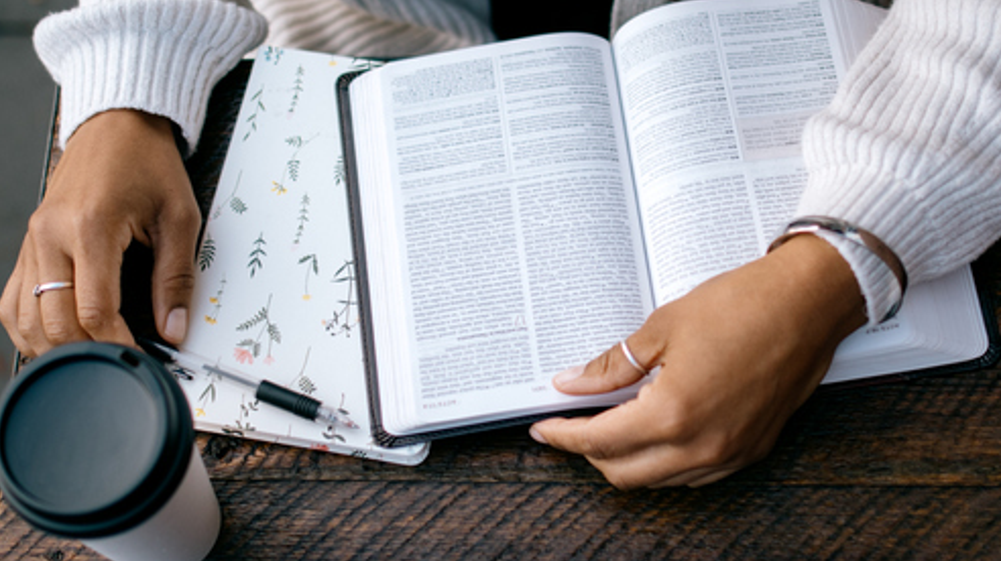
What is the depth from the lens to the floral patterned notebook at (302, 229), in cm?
75.5
